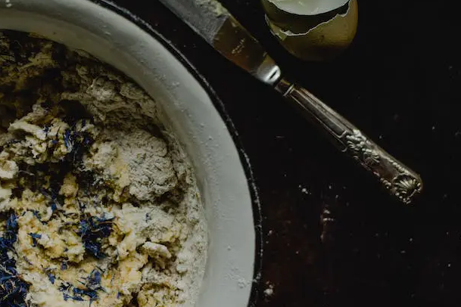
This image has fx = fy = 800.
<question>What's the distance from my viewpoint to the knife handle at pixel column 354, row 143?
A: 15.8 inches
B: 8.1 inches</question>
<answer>A</answer>
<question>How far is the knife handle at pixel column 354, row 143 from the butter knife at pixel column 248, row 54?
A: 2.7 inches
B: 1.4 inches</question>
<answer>A</answer>
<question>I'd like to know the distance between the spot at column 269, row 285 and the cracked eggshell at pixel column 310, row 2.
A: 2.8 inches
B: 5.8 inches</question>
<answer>B</answer>
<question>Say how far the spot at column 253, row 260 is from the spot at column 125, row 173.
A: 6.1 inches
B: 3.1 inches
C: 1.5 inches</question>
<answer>B</answer>
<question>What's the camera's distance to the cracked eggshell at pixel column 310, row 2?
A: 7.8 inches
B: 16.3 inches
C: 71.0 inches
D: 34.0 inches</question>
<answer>B</answer>
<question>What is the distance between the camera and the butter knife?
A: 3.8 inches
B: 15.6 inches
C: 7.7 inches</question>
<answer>B</answer>
